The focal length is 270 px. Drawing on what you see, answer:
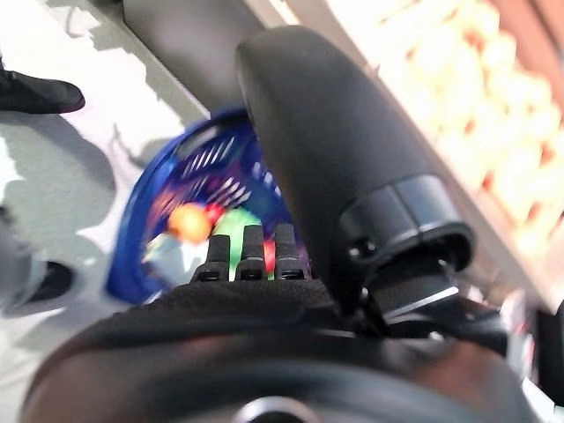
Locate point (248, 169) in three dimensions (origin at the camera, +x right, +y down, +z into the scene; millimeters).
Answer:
(-52, -64, 462)

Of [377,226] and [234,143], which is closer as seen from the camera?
[377,226]

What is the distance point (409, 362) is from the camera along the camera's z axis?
0.152ft

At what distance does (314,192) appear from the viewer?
0.062 m

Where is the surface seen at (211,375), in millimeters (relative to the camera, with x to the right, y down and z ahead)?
(-11, 29, 46)

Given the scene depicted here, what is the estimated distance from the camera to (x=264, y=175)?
0.468m

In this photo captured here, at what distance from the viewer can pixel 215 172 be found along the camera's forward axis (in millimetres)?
445

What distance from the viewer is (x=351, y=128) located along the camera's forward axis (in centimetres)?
6.1

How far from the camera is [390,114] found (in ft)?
0.214

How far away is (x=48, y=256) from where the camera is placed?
46.2cm

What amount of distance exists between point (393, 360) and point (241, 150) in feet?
1.267

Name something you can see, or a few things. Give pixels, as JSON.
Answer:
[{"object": "basket", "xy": [144, 240]}]

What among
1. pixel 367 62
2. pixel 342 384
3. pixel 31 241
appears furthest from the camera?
pixel 31 241

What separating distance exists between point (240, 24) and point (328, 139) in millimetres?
423

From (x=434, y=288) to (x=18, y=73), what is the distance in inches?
26.43

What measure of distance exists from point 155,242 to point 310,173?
0.407 meters

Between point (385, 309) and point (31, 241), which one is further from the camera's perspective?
point (31, 241)

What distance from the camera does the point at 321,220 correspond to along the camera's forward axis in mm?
60
